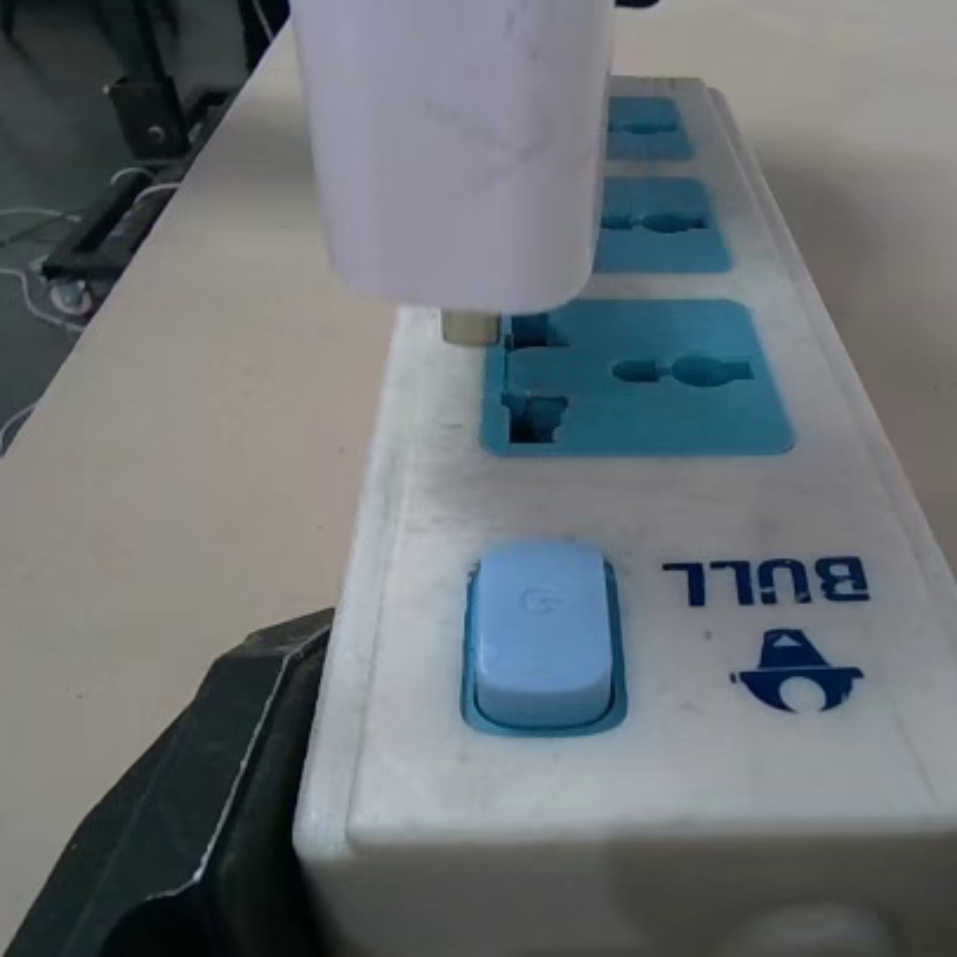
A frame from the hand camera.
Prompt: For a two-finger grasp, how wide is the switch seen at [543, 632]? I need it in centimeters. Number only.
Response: 1.1

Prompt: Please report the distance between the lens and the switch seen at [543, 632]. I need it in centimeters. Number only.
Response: 7.0

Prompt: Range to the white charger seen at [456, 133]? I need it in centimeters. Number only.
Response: 6.5

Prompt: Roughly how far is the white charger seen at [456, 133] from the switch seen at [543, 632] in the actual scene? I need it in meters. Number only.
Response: 0.036

